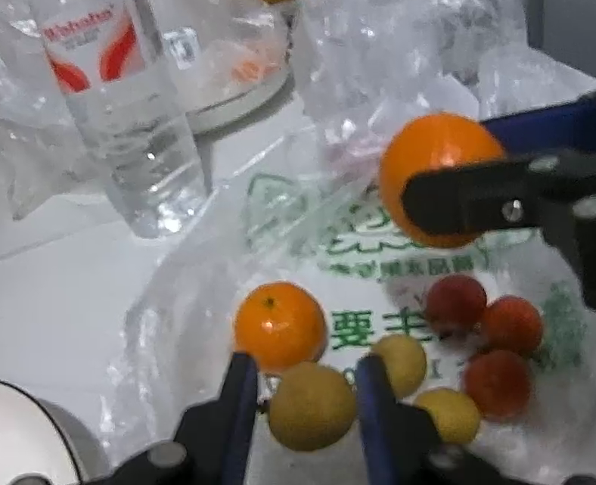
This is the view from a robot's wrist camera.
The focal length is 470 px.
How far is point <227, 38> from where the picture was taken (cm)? 35.5 centimeters
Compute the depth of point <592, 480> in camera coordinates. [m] 0.062 meters
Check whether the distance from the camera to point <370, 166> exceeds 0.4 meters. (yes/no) No
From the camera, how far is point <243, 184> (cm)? 24.7 centimeters
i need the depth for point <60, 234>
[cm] 32.0 centimeters
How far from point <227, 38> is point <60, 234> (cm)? 20.5 centimeters
